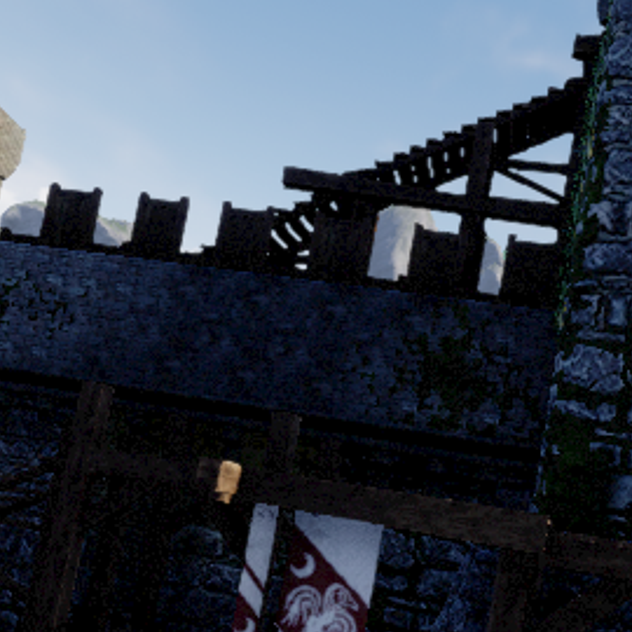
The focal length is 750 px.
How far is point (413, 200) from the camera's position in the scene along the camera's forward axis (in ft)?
52.9

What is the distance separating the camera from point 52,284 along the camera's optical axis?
16.2m

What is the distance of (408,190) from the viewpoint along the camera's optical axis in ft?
53.7

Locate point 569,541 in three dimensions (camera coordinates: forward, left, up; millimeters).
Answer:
(7631, -2798, -2463)

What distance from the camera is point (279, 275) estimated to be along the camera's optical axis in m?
16.1

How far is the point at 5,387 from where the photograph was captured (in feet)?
51.9

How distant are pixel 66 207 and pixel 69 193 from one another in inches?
12.1

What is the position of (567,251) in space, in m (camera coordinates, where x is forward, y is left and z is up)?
(12.81, -4.34, 1.03)

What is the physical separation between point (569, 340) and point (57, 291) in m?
10.2

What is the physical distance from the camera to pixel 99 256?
16.1m

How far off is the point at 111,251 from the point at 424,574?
9550 mm

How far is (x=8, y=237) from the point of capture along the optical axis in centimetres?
1790

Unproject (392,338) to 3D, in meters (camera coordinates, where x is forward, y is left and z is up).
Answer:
(14.08, -1.49, -0.49)

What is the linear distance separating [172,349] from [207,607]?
502cm

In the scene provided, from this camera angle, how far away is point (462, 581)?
1019 cm

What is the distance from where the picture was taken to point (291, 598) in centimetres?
867
